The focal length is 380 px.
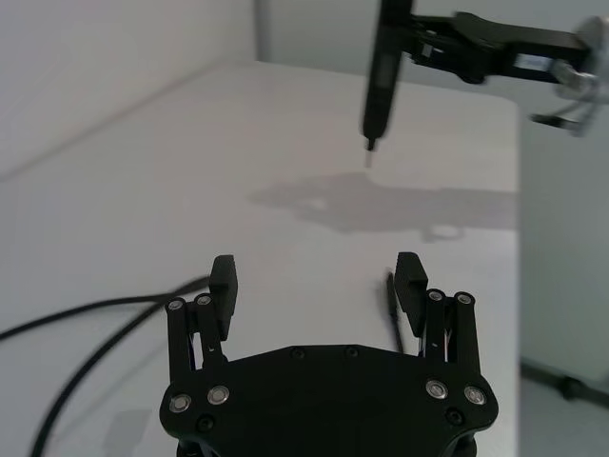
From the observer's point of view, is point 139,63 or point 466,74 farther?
point 139,63

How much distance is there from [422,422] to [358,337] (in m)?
0.164

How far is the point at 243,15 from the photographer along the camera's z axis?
0.771 meters

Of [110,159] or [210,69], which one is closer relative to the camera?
[110,159]

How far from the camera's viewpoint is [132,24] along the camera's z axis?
559mm

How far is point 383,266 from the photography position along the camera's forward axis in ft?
0.989

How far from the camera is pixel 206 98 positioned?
1.906 ft

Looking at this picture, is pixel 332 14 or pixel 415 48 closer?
pixel 415 48

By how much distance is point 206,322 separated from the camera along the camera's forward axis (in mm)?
145

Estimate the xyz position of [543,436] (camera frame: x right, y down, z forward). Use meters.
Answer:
(0.572, 0.492, 0.883)

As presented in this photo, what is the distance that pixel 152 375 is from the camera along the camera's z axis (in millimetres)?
251

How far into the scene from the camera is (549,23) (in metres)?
0.564

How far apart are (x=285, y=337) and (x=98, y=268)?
18.2cm

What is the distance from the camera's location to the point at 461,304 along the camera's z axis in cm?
14.6

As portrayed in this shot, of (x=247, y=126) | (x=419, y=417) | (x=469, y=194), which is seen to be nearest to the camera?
(x=419, y=417)

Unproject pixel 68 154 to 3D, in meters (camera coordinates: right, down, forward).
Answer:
(-0.300, -0.096, 0.473)

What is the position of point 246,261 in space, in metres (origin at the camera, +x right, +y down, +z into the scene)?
(-0.048, 0.026, 0.315)

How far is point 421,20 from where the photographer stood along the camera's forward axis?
0.901 ft

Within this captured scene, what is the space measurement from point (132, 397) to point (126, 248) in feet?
0.469

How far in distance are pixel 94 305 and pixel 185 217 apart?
0.111 metres

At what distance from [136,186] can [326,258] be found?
236 millimetres

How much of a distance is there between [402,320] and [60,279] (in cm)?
28.2

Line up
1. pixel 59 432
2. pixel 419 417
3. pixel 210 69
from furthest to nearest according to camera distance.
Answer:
pixel 210 69
pixel 59 432
pixel 419 417
